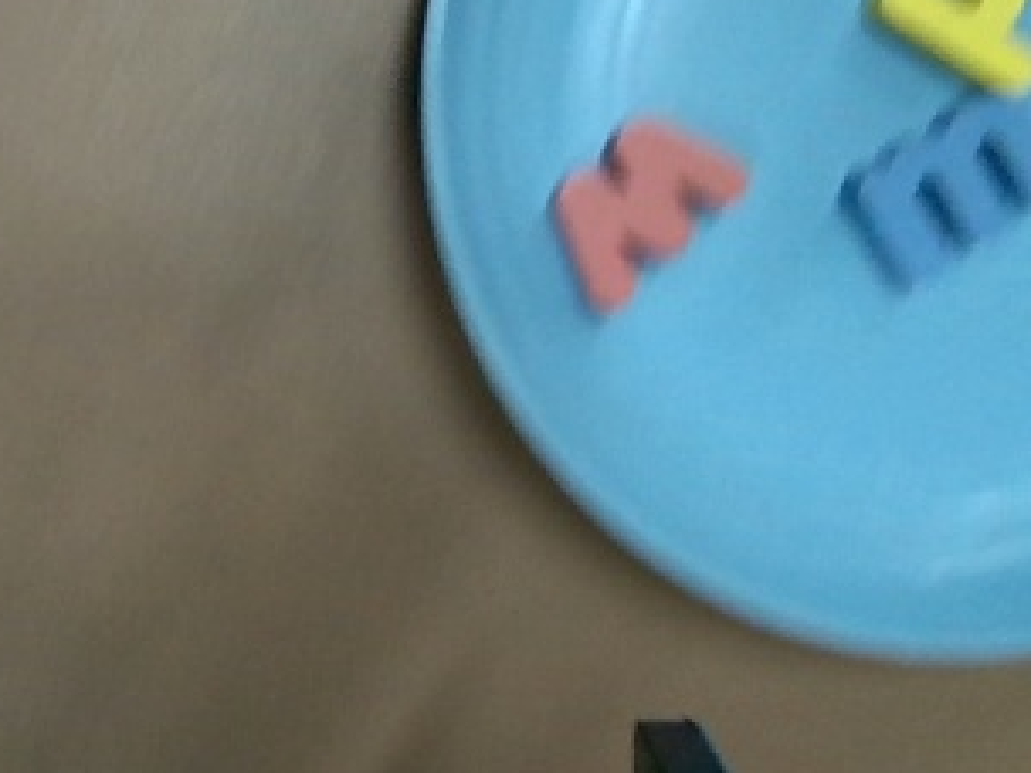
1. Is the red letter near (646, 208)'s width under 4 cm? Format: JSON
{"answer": true}
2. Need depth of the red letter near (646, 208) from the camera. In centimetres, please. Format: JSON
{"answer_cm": 23.8}
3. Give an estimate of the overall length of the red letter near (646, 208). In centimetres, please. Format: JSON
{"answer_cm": 3.2}
